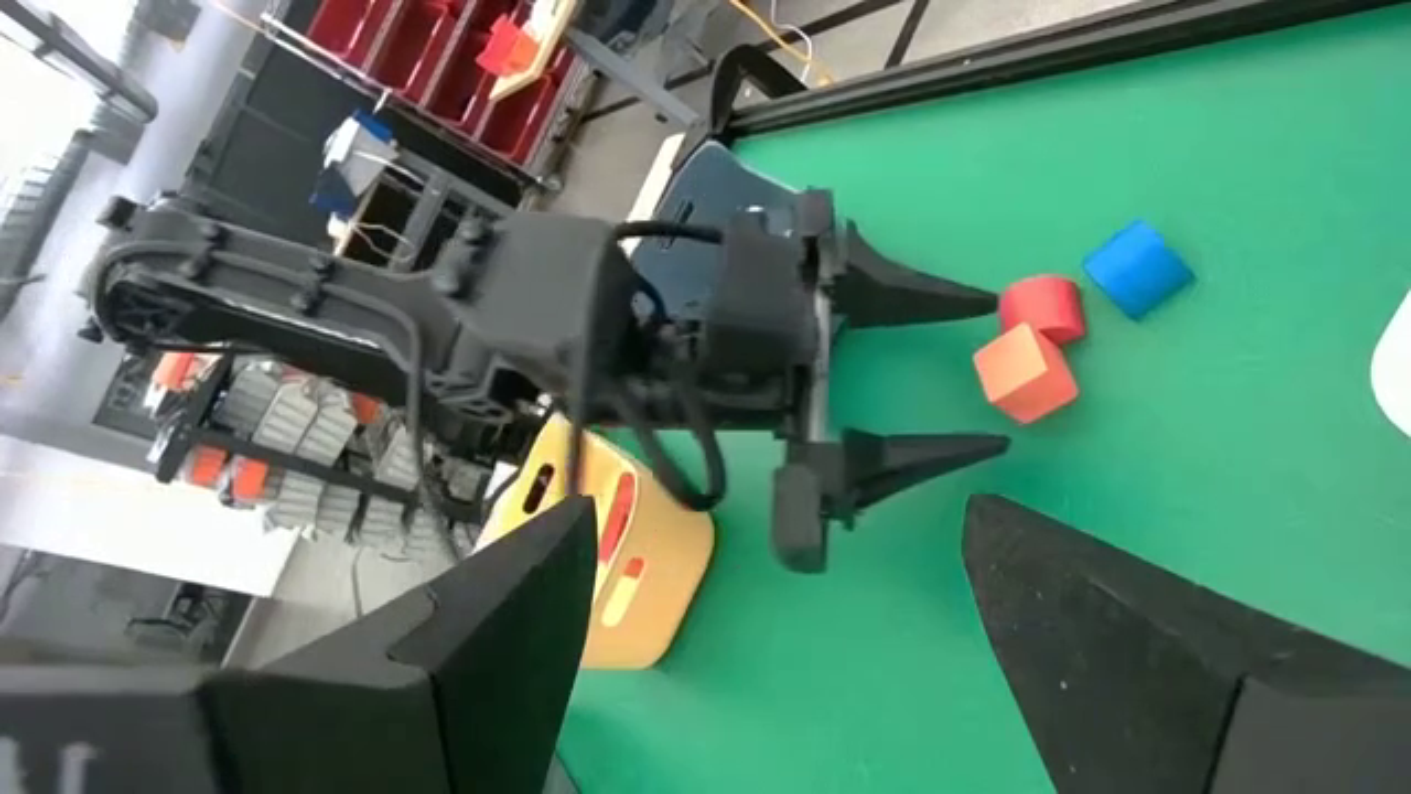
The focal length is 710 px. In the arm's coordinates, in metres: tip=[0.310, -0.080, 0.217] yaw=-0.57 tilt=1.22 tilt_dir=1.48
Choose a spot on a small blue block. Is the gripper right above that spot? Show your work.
Small blue block: at (1138, 272)
Going straight down, the gripper lands at: (1308, 719)
Offset right in the image: about 0.018 m, after correcting for the viewing angle (in raw pixels, the point is left of the landing spot)
Offset up in the image: about 0.173 m
Image right, in the arm's axes = (cos(yaw), sin(yaw)) = (cos(-0.57), sin(-0.57)) = (0.842, -0.540)
Image up, in the arm's axes = (-sin(yaw), cos(yaw)) = (0.540, 0.842)
Move = offset right * image right + offset up * image up = 0.018 * (0.842, -0.540) + 0.173 * (0.540, 0.842) = (0.109, 0.136) m
New position = tip + move = (0.310, -0.080) + (0.109, 0.136) = (0.419, 0.056) m
Length of the move = sqrt(0.109^2 + 0.136^2) = 0.174 m
Lined up (within 0.02 m)? 0.174 >= 0.02, so no
